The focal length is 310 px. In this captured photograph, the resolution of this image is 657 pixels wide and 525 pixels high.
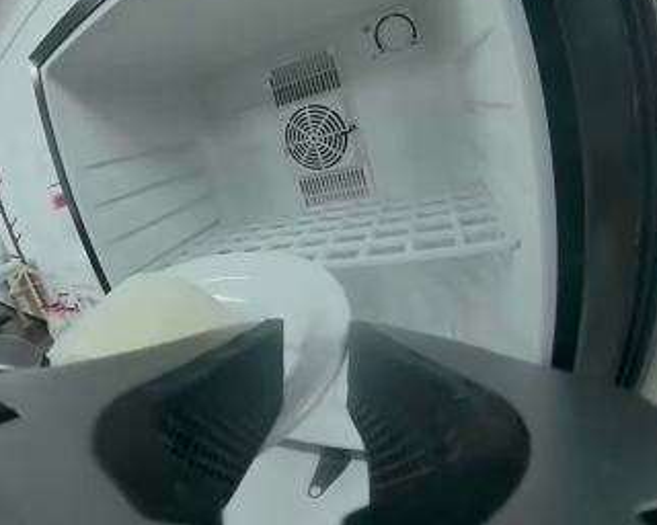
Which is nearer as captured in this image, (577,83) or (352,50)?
(577,83)

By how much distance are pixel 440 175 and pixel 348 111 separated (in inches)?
5.15

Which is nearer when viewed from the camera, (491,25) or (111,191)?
(491,25)

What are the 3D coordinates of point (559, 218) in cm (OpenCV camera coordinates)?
(11.3, -1.5, 13.3)

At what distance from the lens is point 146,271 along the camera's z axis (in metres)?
0.319

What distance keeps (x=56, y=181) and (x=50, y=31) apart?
118.6 cm

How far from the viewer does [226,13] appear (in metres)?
0.205

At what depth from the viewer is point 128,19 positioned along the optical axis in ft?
0.537

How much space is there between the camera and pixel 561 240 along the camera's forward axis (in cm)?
13.9

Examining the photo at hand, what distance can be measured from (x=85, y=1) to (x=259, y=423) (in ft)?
0.972

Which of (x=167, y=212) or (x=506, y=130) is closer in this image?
(x=506, y=130)

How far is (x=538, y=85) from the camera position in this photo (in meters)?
0.106

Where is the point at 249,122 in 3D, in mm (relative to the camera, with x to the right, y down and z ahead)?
(-106, -181, 368)

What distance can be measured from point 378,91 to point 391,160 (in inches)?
3.25

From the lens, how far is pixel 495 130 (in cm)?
17.2

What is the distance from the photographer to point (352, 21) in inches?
10.56

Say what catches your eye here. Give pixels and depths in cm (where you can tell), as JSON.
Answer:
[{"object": "white wire shelf", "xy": [368, 226]}, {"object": "round fan grille", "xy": [317, 138], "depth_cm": 34.3}]

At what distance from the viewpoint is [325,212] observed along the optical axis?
376mm
